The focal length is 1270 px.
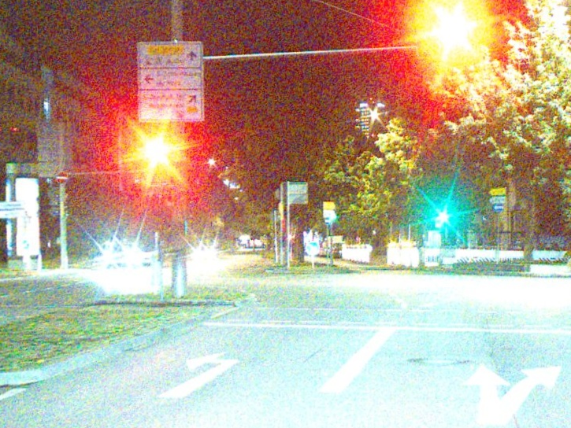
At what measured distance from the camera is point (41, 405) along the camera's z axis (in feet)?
39.7

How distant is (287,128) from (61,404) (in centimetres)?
6583

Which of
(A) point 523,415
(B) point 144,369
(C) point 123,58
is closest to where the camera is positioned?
(A) point 523,415

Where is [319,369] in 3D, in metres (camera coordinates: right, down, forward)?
(0.42, 1.81, 15.52)

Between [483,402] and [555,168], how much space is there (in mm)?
45038

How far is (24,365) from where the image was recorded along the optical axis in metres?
14.5

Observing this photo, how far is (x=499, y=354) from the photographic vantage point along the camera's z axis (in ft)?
57.6

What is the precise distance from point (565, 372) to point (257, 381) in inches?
150

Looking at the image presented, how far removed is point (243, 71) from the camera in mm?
30180

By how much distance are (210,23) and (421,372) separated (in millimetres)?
16260

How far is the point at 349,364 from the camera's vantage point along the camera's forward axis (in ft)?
52.9

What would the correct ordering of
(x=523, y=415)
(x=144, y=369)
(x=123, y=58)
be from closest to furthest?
(x=523, y=415), (x=144, y=369), (x=123, y=58)

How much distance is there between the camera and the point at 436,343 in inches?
761

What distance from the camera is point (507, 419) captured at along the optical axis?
11034 millimetres

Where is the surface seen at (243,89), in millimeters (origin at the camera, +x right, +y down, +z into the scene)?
(-955, -2772, 30196)

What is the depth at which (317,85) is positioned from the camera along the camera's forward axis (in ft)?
260

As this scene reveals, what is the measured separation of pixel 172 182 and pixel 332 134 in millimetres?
48785

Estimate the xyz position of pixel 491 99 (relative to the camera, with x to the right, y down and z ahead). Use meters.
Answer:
(9.35, -5.00, 57.38)

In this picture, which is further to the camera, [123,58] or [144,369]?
[123,58]

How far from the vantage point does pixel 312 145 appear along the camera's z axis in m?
78.3

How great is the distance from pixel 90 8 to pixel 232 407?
64.0ft
